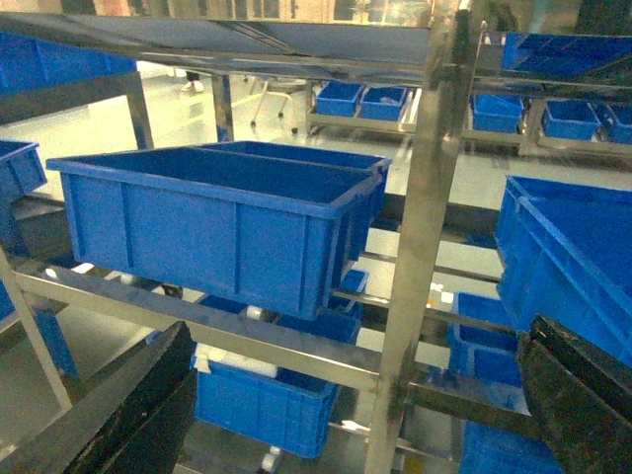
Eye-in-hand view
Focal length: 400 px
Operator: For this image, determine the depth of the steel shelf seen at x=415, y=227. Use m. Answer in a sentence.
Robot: The steel shelf seen at x=415, y=227 sits 0.382 meters from the camera.
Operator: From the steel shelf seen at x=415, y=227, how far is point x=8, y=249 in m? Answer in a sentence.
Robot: The Euclidean distance from the steel shelf seen at x=415, y=227 to point x=8, y=249 measures 0.663 meters.
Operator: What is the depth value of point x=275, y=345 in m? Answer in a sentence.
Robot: In this image, the depth of point x=275, y=345 is roughly 0.528 meters.
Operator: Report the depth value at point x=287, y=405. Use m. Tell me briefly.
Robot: Judging by eye, point x=287, y=405 is 0.789 meters from the camera.
